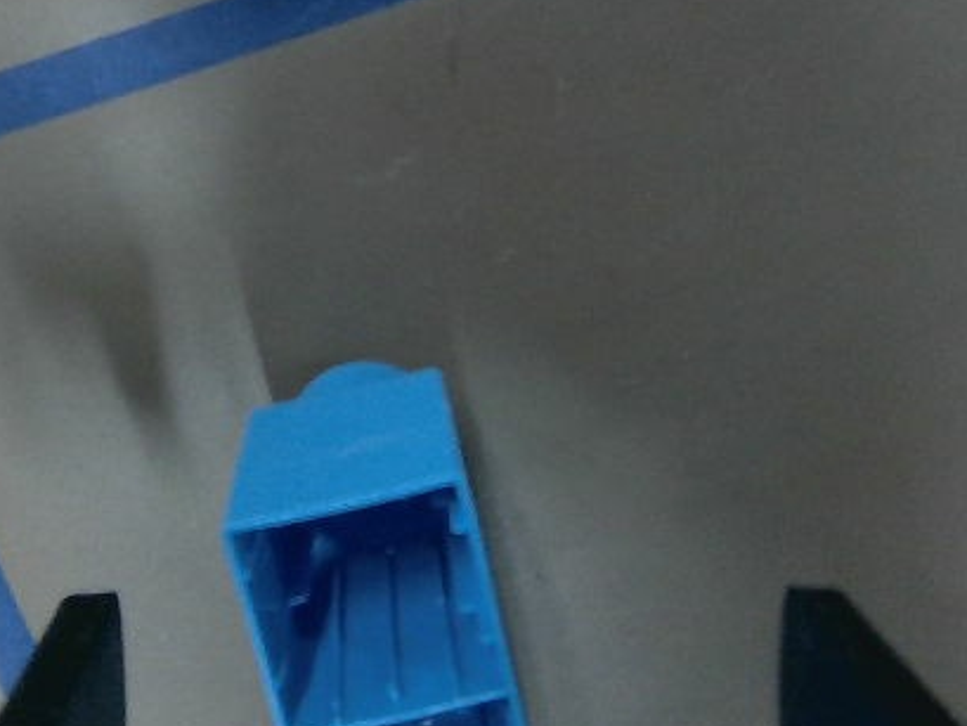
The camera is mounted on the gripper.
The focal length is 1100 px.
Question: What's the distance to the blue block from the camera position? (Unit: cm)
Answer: About 17.7 centimeters

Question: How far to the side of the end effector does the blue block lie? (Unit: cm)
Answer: 1.6 centimeters left

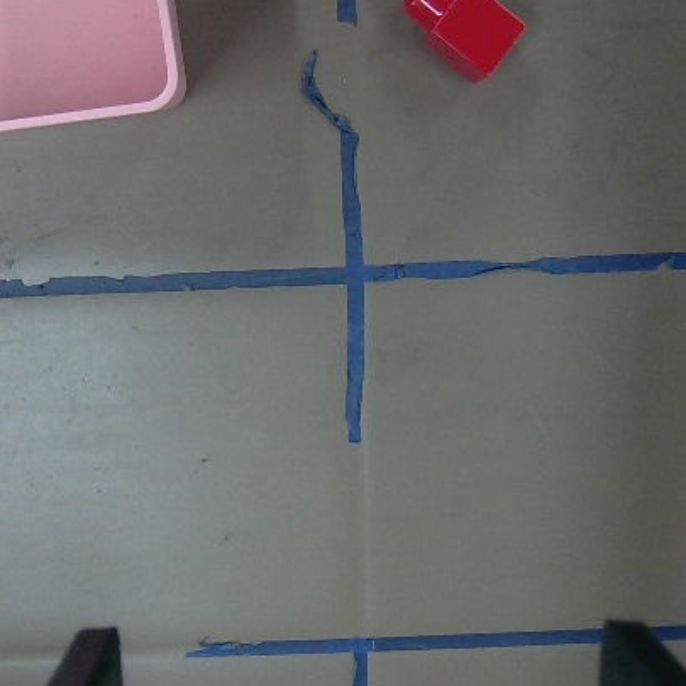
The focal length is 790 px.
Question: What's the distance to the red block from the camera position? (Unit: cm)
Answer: About 39.1 centimeters

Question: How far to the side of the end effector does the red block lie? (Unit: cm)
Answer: 7.4 centimeters right

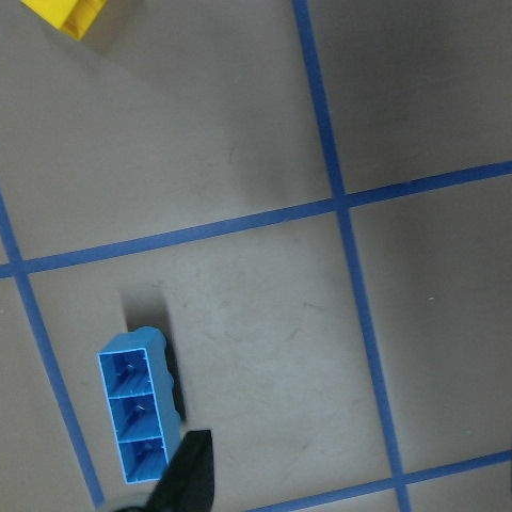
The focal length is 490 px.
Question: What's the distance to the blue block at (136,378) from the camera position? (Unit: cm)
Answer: About 34.9 centimeters

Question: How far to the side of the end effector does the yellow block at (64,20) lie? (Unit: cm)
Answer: 17.5 centimeters left

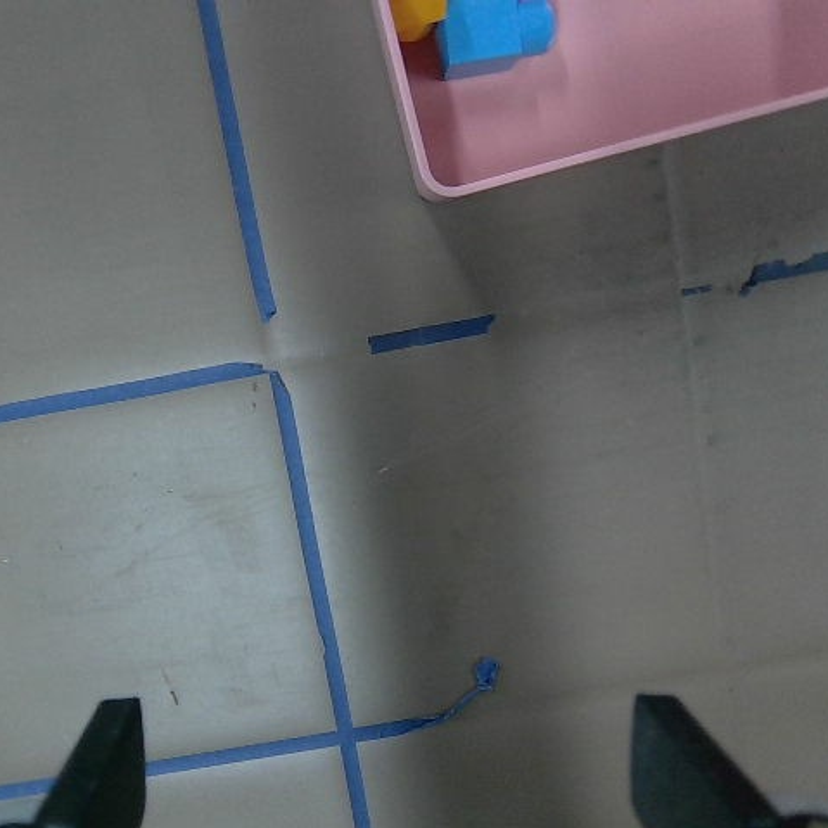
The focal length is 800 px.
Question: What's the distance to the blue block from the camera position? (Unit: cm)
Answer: About 40.7 centimeters

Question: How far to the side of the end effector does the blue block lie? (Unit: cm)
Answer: 6.4 centimeters right

